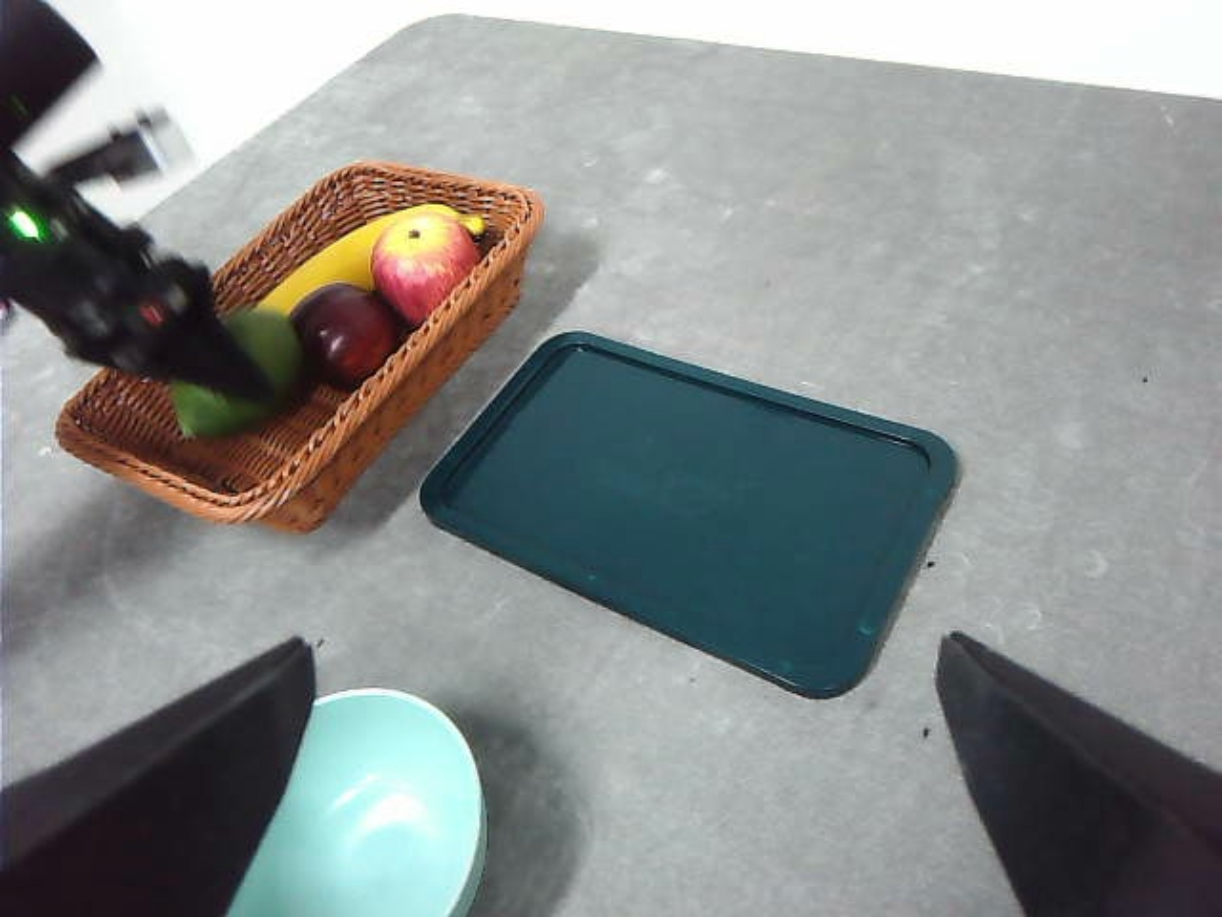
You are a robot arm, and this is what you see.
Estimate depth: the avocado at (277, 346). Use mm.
approx. 512 mm

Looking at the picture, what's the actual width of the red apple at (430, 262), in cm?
approx. 6.7 cm

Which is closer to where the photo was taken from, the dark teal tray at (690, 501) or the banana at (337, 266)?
the dark teal tray

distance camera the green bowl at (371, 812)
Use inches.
approx. 15.3 in

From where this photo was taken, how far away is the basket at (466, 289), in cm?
approx. 52.1 cm

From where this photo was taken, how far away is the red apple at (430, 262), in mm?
approx. 535 mm

